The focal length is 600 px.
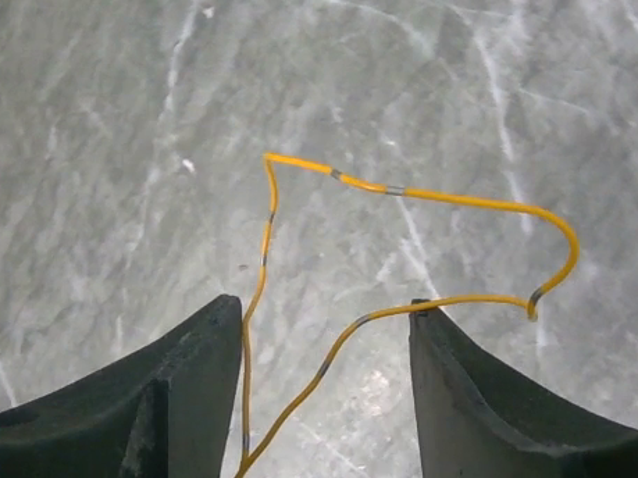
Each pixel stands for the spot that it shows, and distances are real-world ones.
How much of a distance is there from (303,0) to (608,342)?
189 mm

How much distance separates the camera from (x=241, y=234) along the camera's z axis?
276 millimetres

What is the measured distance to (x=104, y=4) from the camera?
0.306 metres

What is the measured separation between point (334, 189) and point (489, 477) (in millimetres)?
202

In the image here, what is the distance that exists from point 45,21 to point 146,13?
64mm

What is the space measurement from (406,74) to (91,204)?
0.170 meters

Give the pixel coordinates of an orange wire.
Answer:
[469,200]

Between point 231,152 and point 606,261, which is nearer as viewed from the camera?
point 606,261

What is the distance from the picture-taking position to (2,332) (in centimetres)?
33.0

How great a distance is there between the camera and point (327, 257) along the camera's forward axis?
261 millimetres

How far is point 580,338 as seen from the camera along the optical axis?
223mm

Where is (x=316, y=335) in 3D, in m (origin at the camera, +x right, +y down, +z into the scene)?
(-0.001, 0.042, 0.262)

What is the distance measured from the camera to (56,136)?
12.46 inches

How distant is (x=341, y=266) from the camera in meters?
0.258

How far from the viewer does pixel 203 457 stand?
112 millimetres

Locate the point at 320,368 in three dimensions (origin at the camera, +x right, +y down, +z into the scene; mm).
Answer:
(1, 56, 261)

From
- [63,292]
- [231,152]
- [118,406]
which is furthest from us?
[63,292]

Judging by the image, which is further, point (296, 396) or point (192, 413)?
point (296, 396)
